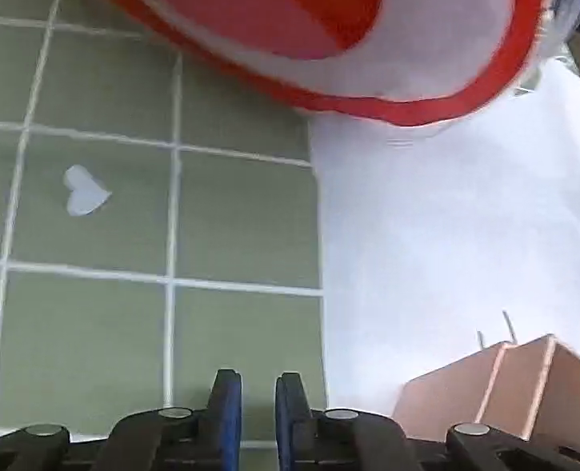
Query: What's the z-distance of the point at [193, 199] from the camera? Roughly is fine. Tell me briefly.
Result: Close to 19 cm.
Query: In this picture, how far from the camera is the point at [197, 305]? Roughly is fine. Answer in a sentence.
Result: The camera is 18 cm from the point at [197, 305].
Query: How far does the point at [98, 219] lie from the point of view of this shot? Roughly is fine. Tell me briefly.
Result: Roughly 18 cm from the viewpoint.
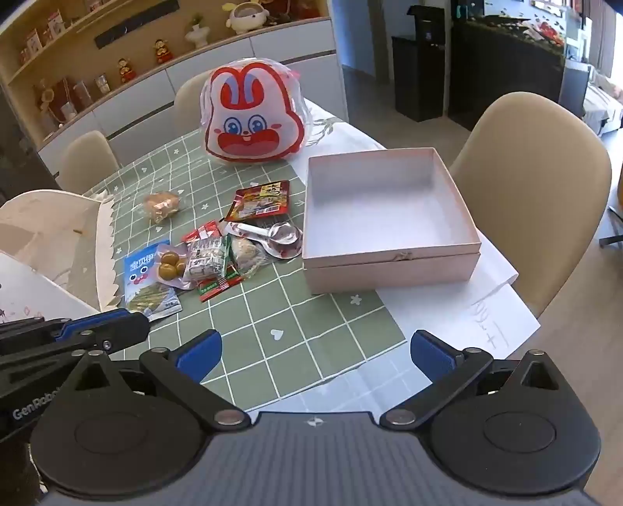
Query: What's the z-distance of the point at [339, 299] from the camera? Roughly is fine. Tell me briefly.
Result: Close to 35 cm.
Query: In this picture, how far from the camera is the point at [376, 36]? Roughly is fine. Answer in a sentence.
Result: The camera is 239 cm from the point at [376, 36].
Query: How far does the point at [199, 264] lie from the point of view of this shot? Roughly is fine. Tell me briefly.
Result: Roughly 38 cm from the viewpoint.
